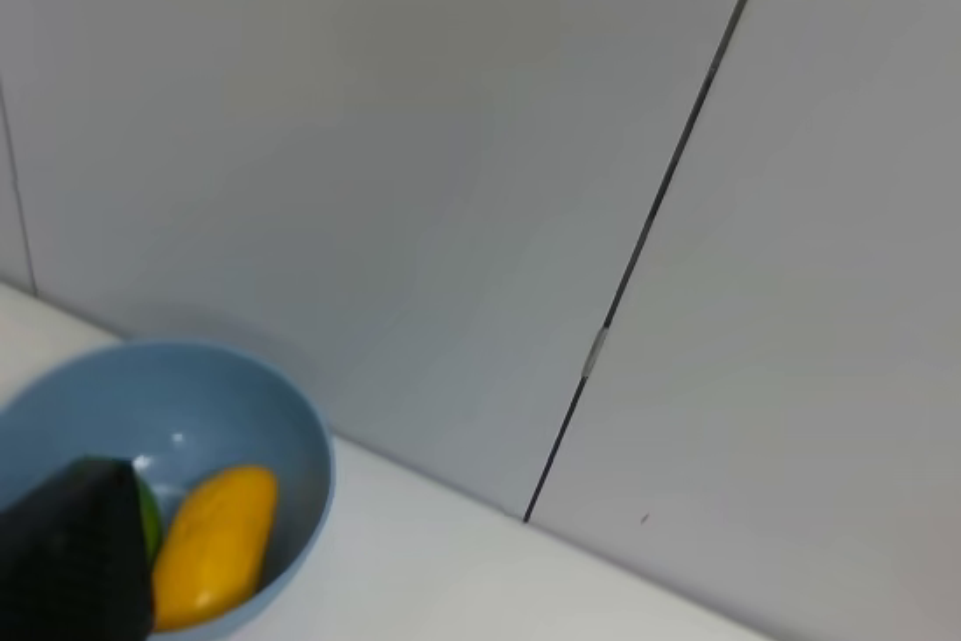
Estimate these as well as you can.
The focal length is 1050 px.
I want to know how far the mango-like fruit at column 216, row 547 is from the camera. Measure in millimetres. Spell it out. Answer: six hundred ten millimetres
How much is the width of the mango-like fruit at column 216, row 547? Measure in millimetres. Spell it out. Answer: fifty-six millimetres
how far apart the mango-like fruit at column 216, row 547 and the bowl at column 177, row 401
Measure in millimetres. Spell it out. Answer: one hundred twenty-one millimetres
